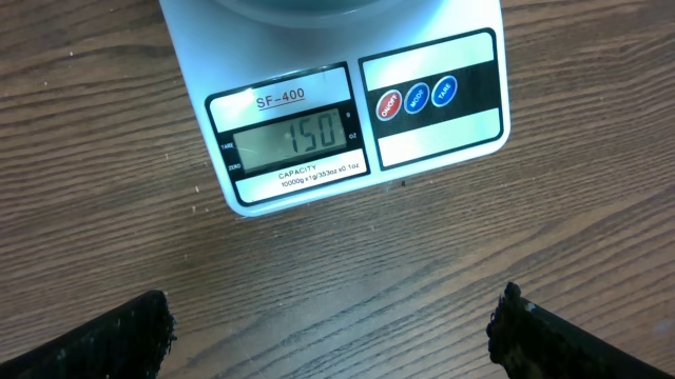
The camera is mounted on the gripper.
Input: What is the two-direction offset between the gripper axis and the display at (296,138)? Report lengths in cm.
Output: Shift 2.0 centimeters left and 2.2 centimeters up.
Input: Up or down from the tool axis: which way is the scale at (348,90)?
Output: Move up.
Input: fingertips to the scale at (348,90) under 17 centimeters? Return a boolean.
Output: true
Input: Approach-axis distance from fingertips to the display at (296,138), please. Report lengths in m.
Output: Something like 0.089 meters.
